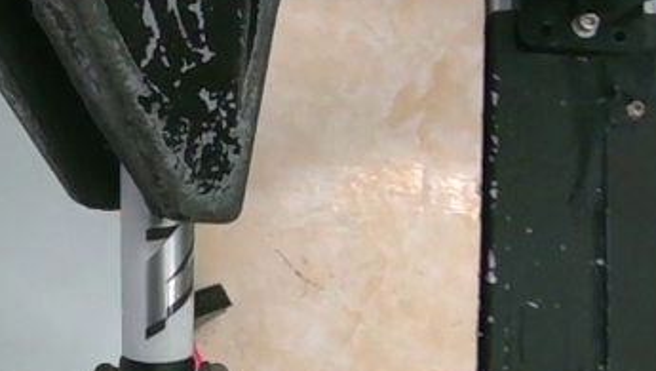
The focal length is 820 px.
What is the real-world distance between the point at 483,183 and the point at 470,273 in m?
0.052

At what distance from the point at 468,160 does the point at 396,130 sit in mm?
42

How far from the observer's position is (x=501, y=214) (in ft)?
1.533

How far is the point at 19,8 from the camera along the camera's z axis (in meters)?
0.094

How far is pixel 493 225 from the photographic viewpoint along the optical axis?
465 mm

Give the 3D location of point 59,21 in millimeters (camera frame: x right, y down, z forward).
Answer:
(-29, -18, 86)

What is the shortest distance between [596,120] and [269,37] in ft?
1.360

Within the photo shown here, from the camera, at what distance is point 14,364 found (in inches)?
11.57

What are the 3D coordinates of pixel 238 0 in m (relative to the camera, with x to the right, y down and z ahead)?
(-0.011, -0.022, 0.099)

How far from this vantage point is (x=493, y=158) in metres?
0.475

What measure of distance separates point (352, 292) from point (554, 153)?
0.446 feet

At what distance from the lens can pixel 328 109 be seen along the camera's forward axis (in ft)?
1.519

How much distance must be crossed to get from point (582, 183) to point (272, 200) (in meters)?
0.169

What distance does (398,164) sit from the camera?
1.521 feet

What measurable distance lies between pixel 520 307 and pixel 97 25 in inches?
15.65

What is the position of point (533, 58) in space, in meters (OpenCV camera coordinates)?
(0.109, -0.068, 0.494)

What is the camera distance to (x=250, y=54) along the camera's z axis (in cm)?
10.3

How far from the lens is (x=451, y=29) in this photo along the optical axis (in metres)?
0.492
